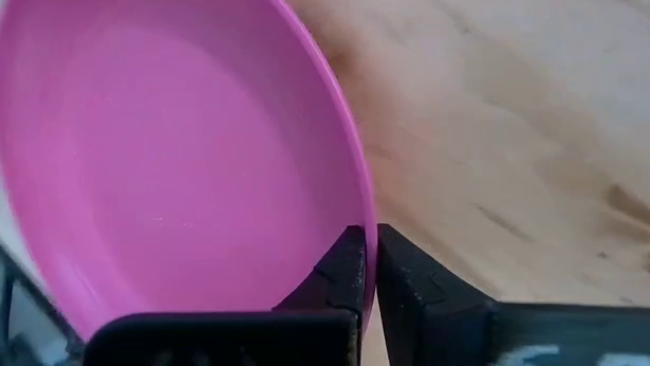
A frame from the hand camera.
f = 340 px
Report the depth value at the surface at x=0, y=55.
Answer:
15.7 centimetres
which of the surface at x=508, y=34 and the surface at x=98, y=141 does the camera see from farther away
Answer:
the surface at x=98, y=141
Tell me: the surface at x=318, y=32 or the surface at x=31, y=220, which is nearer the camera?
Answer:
the surface at x=318, y=32
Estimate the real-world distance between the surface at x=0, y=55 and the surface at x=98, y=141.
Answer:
5.3 centimetres
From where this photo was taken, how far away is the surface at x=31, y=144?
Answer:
17.5 centimetres
